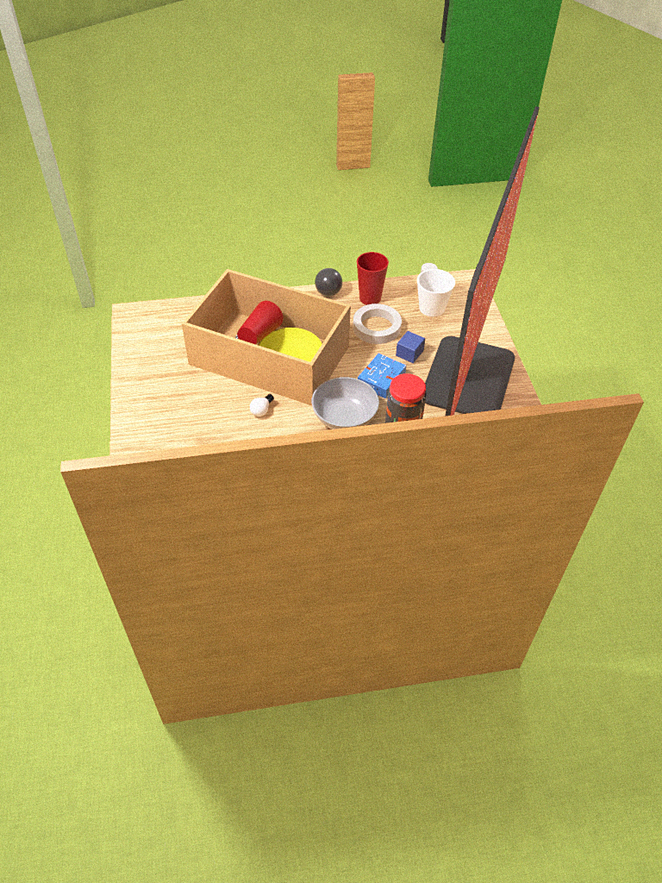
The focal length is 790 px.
How far off is the cup located at column 260, row 322 from whoever took this picture? Roughly is fine.
Answer: ~6 ft
how far between the spot at pixel column 598, row 292 and the cup located at column 260, row 322
Roughly is fine.
Answer: ~6 ft
What's the distance from my viewpoint to the jar located at column 405, row 398? Roughly is fine.
Answer: ~5 ft
Looking at this photo, is the spot at pixel column 338, row 416 or the spot at pixel column 306, row 272 farther from where the picture was taken?
Answer: the spot at pixel column 306, row 272
camera to the monitor located at column 487, row 357 distance pls
Roughly is fine.
Answer: ~6 ft
Is the gap between the camera and the spot at pixel column 328, row 341 smaller than 4 ft? Write 1 for yes and 0 for no.
Answer: 0
What's the camera depth reading for the spot at pixel column 165, row 685? Roughly is fine.
Answer: ~6 ft
I want to know how far the spot at pixel column 598, row 292 is from the camera. Roughly is fine.
Answer: ~10 ft
